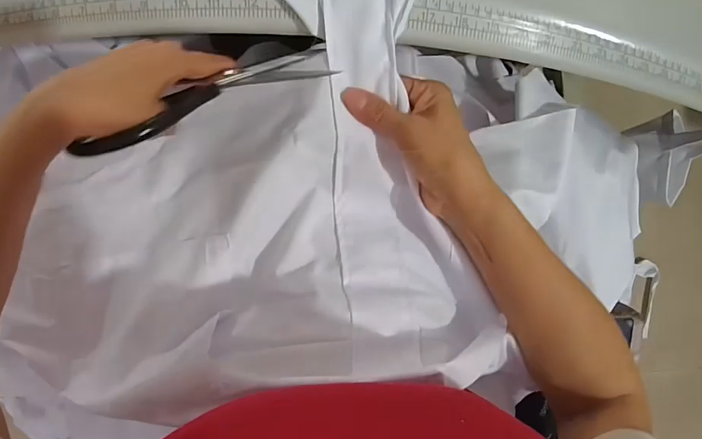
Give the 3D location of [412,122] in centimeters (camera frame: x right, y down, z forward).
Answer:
(4.2, -6.2, 30.3)

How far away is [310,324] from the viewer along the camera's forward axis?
318 millimetres

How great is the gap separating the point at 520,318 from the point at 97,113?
31.4cm

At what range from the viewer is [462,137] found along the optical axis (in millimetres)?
308

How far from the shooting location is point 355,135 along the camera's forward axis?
32.7 centimetres

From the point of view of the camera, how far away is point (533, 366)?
33.4 centimetres

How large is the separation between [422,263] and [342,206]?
3.00 inches

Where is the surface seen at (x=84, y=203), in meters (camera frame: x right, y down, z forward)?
(-0.225, -0.015, 0.355)

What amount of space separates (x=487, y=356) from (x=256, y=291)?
0.596 feet

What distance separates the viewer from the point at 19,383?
1.477 ft

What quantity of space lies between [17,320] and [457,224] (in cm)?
37.9

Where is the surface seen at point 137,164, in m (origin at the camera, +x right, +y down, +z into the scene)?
(-0.178, -0.047, 0.365)

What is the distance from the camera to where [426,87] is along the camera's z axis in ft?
1.05

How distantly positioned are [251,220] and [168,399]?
0.480 ft

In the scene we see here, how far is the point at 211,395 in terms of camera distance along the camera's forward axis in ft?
0.96

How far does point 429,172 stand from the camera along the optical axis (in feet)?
1.01

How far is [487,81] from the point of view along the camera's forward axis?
46.5cm
